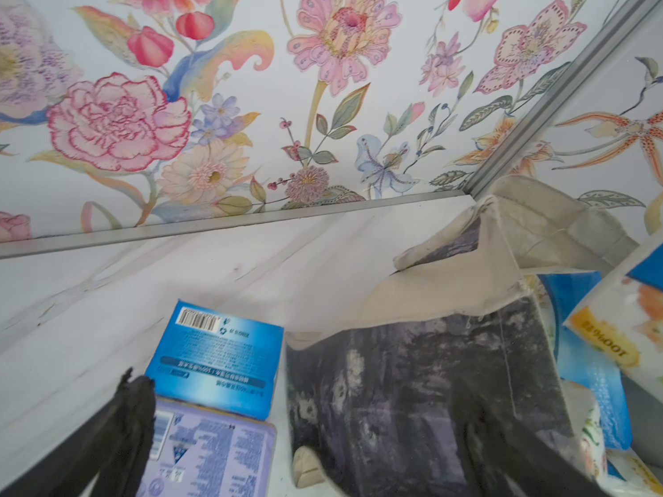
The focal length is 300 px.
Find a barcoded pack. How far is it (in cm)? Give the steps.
Location: (214, 364)
Opposite edges: (159, 345), (276, 376)
Apparent span = √((276 - 159)² + (376 - 345)²) = 121 px
Physical span ≈ 12.9 cm
Distance from the camera = focal length · physical span / apparent span = 300 · 12.9 / 121 = 32.0 cm
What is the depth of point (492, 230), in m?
0.23
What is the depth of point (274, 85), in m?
0.41
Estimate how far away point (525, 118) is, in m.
0.64
